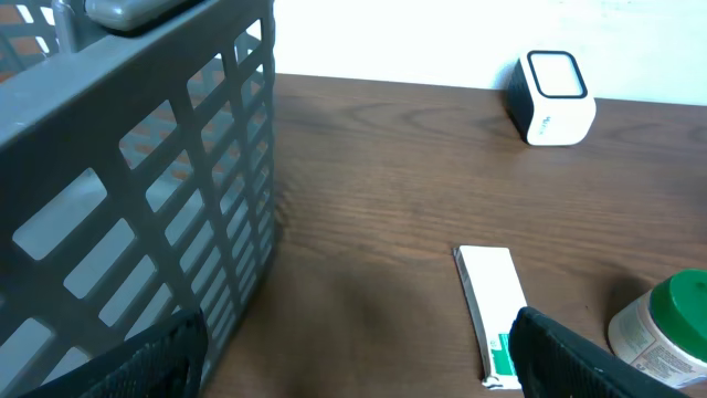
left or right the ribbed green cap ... right
